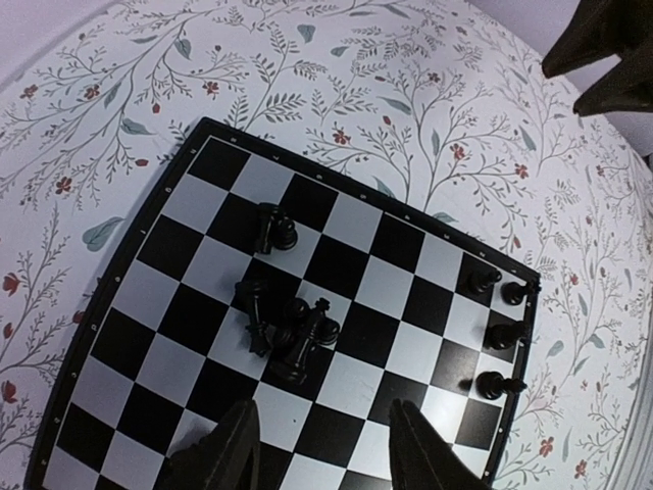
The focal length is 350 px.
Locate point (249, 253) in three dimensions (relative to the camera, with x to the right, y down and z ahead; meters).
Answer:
(-0.043, 0.008, 0.199)

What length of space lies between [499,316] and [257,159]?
7.78 inches

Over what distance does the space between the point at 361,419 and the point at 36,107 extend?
13.75 inches

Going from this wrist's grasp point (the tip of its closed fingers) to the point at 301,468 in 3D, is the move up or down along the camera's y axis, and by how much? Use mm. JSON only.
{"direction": "down", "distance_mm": 74}

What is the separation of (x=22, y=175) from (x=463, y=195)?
0.354 meters

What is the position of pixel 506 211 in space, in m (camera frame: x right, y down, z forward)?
(0.159, -0.024, 0.274)

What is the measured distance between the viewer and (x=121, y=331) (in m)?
0.169

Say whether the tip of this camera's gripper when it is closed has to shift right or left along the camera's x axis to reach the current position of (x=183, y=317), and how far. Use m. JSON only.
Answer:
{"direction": "left", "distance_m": 0.078}

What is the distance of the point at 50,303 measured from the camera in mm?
176

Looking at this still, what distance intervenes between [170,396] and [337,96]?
25.1cm

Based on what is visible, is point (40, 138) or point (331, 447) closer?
point (331, 447)

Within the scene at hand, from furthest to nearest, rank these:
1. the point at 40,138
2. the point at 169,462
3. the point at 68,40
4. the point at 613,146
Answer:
the point at 613,146, the point at 68,40, the point at 40,138, the point at 169,462

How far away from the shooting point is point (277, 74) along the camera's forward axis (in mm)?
271

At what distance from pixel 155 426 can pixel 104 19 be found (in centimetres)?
37.0

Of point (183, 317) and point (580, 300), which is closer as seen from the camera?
point (183, 317)

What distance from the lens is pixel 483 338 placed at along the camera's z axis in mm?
212

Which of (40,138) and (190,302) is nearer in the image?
(190,302)

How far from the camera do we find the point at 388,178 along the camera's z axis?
25.7 cm

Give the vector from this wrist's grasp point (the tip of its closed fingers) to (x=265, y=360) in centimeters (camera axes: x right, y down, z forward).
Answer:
(-3.2, 1.4, 8.7)

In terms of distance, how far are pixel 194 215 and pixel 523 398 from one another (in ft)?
0.889

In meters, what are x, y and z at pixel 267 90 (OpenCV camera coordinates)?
(-0.045, -0.121, 0.263)

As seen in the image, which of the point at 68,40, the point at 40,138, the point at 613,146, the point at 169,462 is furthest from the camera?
the point at 613,146

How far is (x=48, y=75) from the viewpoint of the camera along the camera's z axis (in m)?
0.228

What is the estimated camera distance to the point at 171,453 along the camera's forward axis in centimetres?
15.2

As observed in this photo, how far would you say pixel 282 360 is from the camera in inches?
6.63

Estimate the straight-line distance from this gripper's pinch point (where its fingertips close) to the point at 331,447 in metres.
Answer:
0.100

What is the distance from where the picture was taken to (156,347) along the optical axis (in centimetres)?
17.0
